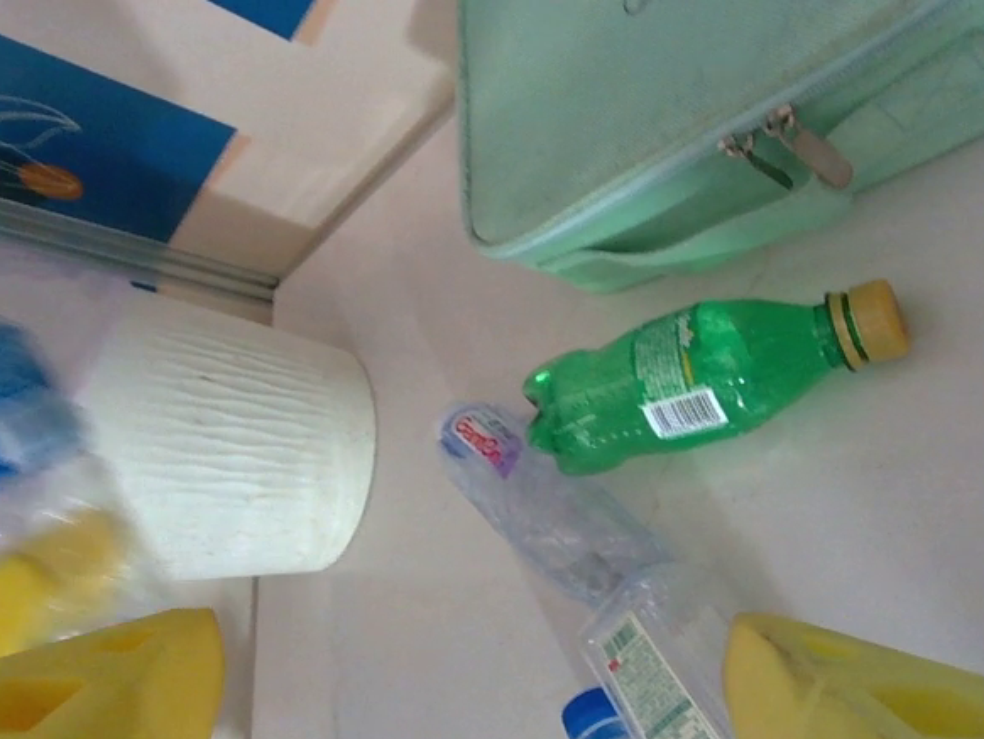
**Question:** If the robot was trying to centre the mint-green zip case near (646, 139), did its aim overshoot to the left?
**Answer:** yes

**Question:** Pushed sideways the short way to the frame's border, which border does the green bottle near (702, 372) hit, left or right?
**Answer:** right

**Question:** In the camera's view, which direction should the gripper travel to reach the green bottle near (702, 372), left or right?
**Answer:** right

